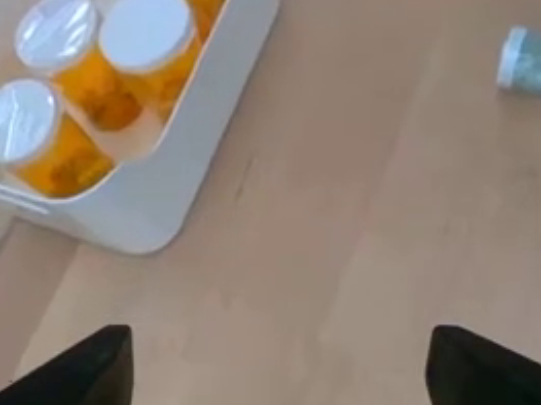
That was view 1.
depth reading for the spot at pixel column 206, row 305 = 0.32 m
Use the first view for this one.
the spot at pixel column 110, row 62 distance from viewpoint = 0.32 m
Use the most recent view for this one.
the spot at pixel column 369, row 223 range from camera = 0.32 m
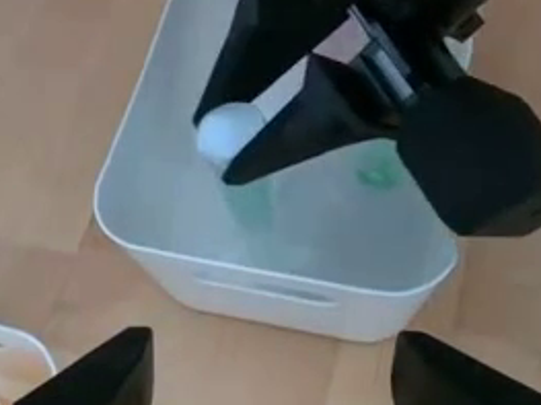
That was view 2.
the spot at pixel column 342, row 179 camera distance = 0.35 m
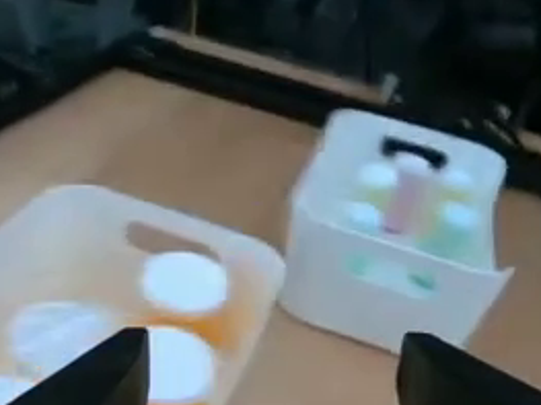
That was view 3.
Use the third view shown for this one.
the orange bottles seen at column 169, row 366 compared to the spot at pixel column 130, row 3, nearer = the orange bottles seen at column 169, row 366
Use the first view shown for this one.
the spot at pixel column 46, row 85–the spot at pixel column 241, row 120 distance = 0.10 m
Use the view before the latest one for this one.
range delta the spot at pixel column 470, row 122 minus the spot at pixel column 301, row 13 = -0.05 m
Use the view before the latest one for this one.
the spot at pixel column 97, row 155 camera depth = 0.37 m
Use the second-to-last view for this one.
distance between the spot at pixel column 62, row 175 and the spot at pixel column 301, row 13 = 0.19 m
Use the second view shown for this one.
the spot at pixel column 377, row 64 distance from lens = 0.22 m
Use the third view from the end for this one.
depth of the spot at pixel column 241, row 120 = 0.37 m
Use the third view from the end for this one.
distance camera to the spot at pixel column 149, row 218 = 0.32 m
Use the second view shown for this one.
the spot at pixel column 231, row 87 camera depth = 0.27 m
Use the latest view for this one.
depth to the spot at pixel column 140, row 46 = 0.81 m
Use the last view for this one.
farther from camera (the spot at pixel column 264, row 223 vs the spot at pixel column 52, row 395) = the spot at pixel column 264, row 223
